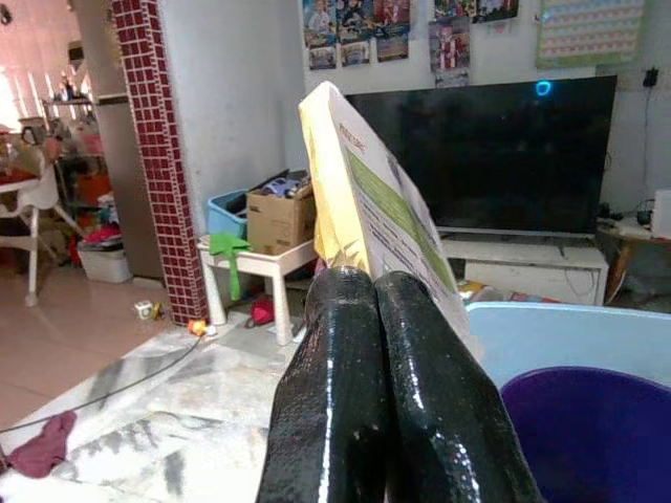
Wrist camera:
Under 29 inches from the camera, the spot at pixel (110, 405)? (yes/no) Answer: No.
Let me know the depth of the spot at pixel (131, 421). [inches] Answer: 54.7 inches.
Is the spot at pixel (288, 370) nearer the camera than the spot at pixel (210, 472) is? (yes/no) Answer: Yes.
